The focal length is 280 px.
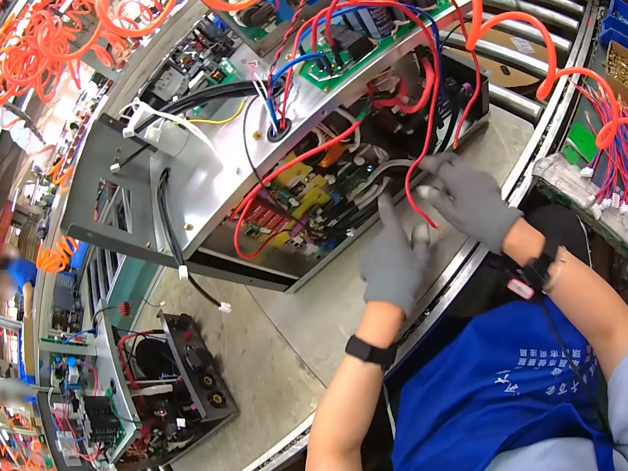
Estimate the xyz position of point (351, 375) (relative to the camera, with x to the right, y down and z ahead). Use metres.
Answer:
(0.041, 0.162, 0.295)

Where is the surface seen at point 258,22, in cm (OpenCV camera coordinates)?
(-7.4, -26.1, 26.7)

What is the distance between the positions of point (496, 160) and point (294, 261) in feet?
1.328

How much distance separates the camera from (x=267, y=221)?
36.0 cm

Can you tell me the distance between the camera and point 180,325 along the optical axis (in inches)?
22.73

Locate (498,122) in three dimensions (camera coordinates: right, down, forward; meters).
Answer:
(0.334, -0.210, 0.402)

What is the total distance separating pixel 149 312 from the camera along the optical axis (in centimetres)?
83.1

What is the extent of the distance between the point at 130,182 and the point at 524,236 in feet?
1.715

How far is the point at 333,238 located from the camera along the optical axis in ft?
1.627

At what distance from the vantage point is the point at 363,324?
1.069ft

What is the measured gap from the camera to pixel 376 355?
0.301m

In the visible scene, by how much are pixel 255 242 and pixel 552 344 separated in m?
0.475

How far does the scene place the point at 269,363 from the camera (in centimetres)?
50.7

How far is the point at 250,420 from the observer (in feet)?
1.600

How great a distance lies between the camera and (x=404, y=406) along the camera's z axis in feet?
1.406
